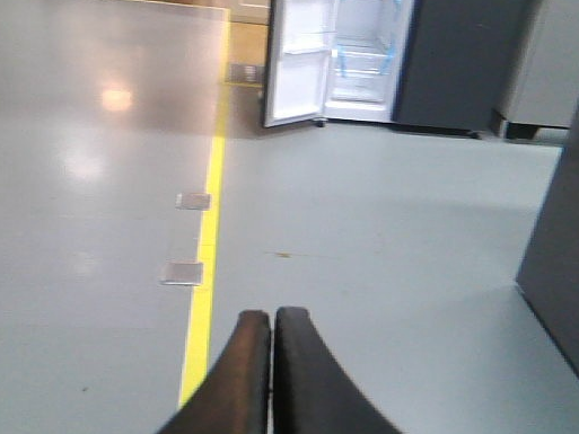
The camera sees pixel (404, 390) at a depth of 4.4 ft.
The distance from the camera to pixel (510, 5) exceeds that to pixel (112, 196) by 2.0 ft.
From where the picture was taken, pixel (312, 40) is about 8.2 ft away.
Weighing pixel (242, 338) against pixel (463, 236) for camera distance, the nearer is pixel (242, 338).
